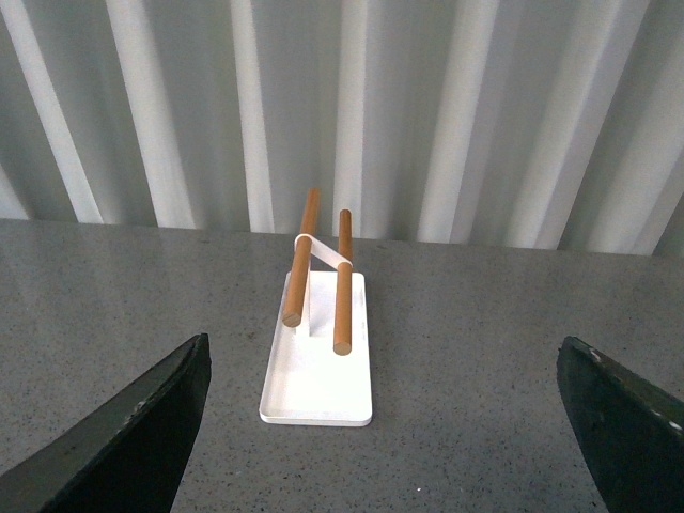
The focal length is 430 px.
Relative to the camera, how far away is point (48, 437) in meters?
0.37

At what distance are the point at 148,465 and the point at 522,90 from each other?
2.173ft

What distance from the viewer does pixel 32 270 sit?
23.75 inches

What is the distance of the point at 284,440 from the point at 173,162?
463 mm

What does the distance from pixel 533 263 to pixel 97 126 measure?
0.72 meters

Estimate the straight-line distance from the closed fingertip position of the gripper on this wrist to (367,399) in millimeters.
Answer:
341

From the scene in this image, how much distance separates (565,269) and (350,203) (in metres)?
0.36

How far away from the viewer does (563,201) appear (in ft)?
2.22

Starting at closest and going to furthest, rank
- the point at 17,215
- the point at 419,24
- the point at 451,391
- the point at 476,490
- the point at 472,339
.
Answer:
the point at 476,490, the point at 451,391, the point at 472,339, the point at 419,24, the point at 17,215

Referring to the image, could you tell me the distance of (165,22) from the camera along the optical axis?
1.825 ft

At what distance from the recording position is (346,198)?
26.73 inches

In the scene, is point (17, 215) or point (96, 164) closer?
point (96, 164)

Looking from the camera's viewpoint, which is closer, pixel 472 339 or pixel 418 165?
pixel 472 339

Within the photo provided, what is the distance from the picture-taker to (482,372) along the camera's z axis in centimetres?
46.4

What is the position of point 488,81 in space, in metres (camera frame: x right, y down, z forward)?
(0.198, -0.244, 0.572)

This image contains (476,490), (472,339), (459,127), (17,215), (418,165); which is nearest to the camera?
(476,490)

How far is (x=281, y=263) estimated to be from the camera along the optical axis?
2.124 ft

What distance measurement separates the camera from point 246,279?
60.4 cm

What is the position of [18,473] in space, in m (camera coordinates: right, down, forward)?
(-0.045, 0.030, 0.059)

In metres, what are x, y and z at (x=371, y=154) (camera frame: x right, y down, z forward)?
(0.044, -0.160, 0.632)

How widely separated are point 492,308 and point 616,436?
50.9cm

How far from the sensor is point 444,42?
0.56 m

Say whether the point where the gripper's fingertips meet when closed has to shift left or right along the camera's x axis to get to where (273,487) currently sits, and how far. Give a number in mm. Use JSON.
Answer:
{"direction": "left", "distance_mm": 64}

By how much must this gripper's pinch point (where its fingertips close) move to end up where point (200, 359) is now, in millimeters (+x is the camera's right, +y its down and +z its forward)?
(-40, 0, -8)

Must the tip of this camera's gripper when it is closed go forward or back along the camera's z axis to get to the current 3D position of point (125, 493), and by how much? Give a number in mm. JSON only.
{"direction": "back", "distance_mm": 34}

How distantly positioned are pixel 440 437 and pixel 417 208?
405mm

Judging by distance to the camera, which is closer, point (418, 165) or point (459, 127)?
point (459, 127)
